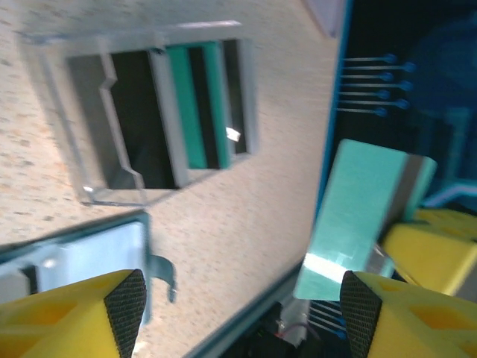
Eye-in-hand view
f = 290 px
Which side edge of the image does the teal card seen at (358, 215) manage to be nearer to than the teal-green card seen at (195, 104), left or right? Right
To grab the teal card seen at (358, 215), should the gripper head right or left in the camera's view? Right
Does the part of the grey rack seen at (160, 112) lie within pixel columns width / 2 to width? No
